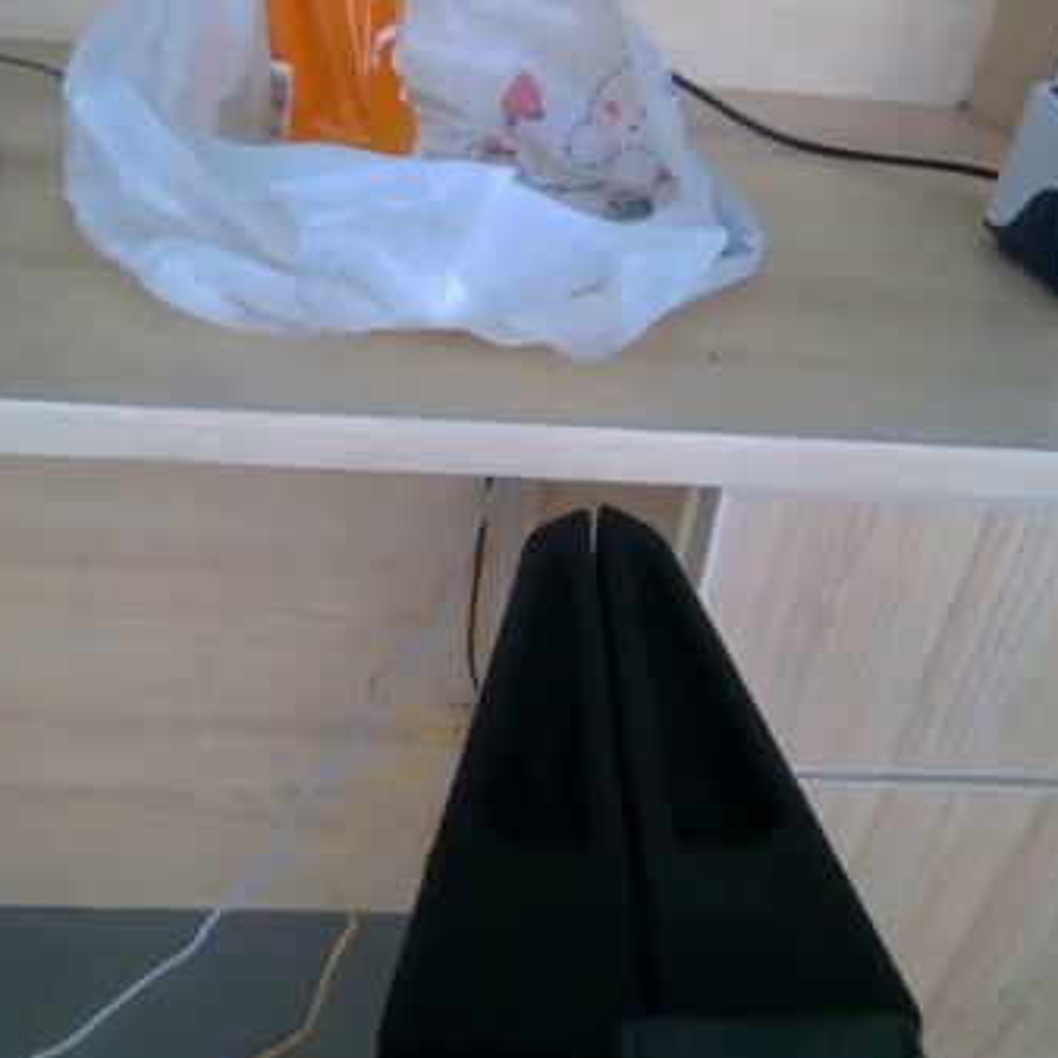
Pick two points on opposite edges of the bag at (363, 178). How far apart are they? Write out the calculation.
True span: about 24.6 cm
Endpoints: (64, 178), (714, 178)
Span in the image = 714 - 64 = 650 px
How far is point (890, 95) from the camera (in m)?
0.695
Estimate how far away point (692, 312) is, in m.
0.382
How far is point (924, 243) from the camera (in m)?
0.461
